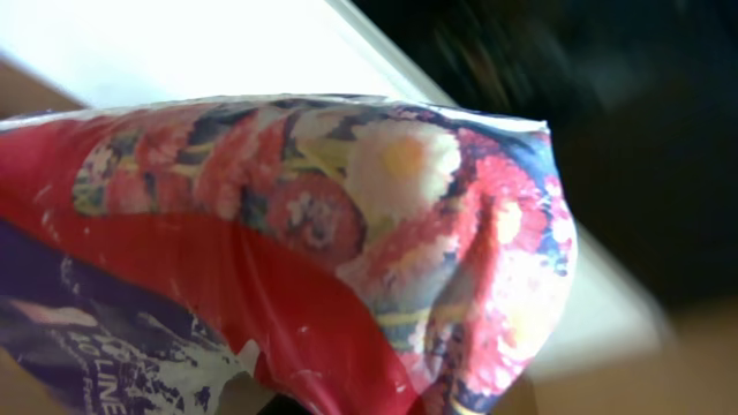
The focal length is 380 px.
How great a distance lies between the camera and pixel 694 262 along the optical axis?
2.372 feet

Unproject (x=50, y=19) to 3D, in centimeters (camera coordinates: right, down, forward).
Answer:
(-43.0, -25.3, 49.7)

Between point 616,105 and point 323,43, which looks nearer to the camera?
point 323,43

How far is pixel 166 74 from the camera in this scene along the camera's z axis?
529 millimetres

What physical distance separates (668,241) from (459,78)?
1.713 feet

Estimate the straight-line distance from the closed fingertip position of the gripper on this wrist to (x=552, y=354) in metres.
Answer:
1.064

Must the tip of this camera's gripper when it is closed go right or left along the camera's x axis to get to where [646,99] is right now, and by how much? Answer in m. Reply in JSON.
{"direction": "right", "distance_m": 0.392}

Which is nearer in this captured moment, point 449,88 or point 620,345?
point 449,88

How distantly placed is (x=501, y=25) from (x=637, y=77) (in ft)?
0.671

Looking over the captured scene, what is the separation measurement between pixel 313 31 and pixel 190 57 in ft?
0.586

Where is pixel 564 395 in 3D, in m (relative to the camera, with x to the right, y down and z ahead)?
(0.533, 0.521, 1.025)

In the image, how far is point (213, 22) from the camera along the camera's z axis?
0.470 metres

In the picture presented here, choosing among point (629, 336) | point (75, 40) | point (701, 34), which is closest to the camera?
point (701, 34)

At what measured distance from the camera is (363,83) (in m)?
0.504

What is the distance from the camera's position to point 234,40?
0.483m

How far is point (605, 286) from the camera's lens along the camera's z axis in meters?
0.775

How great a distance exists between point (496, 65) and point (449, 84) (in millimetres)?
69

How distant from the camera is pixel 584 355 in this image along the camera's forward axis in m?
0.963

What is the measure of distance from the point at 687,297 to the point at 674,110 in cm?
48.9

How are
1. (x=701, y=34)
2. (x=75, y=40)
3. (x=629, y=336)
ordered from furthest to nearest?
(x=629, y=336) > (x=75, y=40) > (x=701, y=34)

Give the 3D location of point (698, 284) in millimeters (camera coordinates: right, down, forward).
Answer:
(673, 158, 763)

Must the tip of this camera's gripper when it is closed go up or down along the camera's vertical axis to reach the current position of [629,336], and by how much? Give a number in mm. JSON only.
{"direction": "down", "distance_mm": 272}

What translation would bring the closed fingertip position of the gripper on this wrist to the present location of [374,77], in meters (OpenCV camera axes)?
(0.005, -0.206, 0.403)

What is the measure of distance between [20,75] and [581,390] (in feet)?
4.408

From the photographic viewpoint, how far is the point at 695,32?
0.464 m

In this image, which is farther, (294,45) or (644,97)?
(644,97)

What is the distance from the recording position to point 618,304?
31.84 inches
